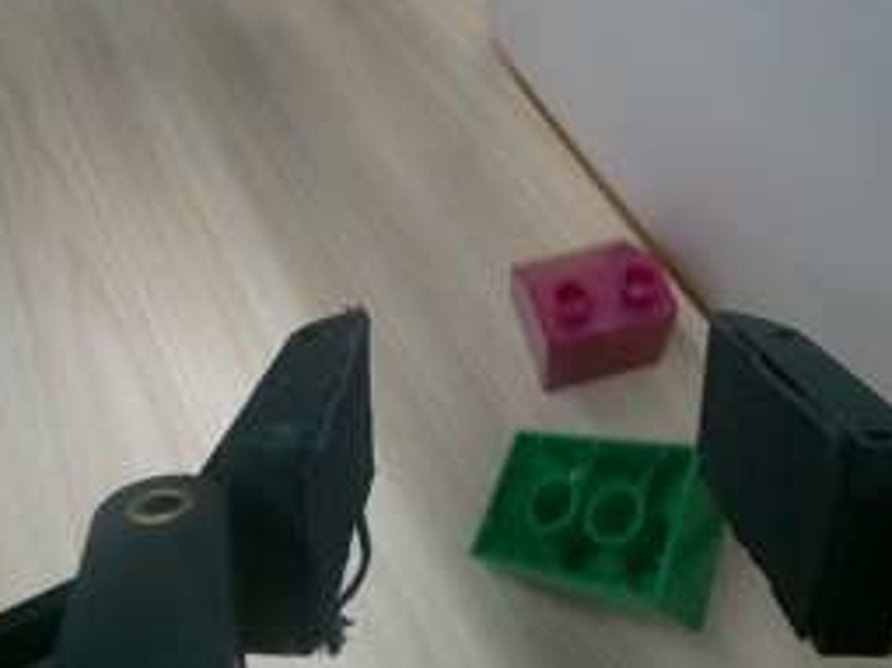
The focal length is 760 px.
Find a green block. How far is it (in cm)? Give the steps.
Position in the image: (603, 522)
Opposite edges: (497, 484), (720, 544)
Size in pixels = √((720 - 497)² + (544 - 484)²) = 231 px
Real size ≈ 5.0 cm
Depth = focal length × real size / size in pixels = 760 × 5.0 / 231 = 16.5 cm
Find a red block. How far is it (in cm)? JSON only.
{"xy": [592, 295], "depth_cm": 17.1}
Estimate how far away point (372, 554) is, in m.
0.178
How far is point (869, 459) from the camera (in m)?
0.068
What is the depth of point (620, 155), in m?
0.196
